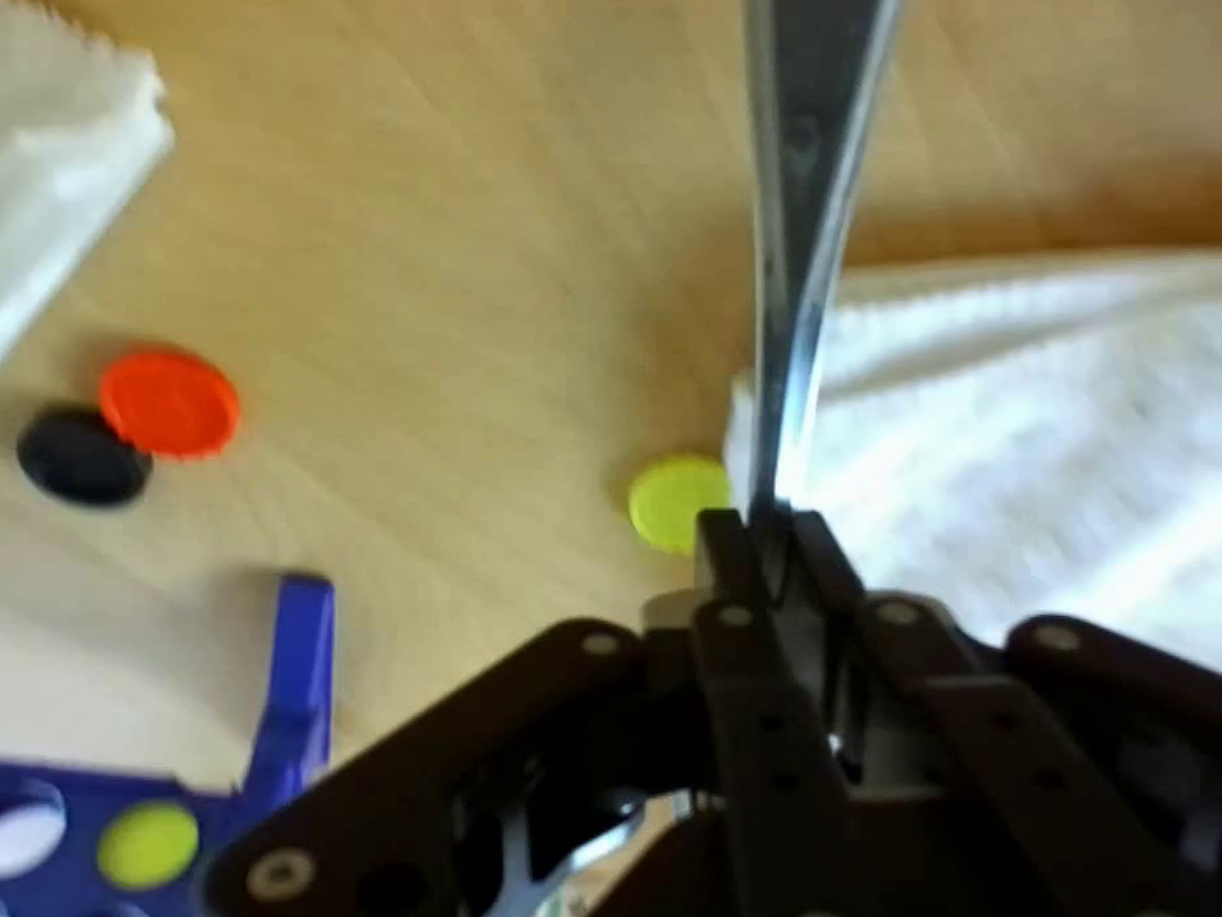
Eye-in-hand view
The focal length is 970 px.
Side to side, the width of the yellow disc is about 1.0 inches.
Comparing how far the silver fork and the white cloth are from the camera, the nearer is the silver fork.
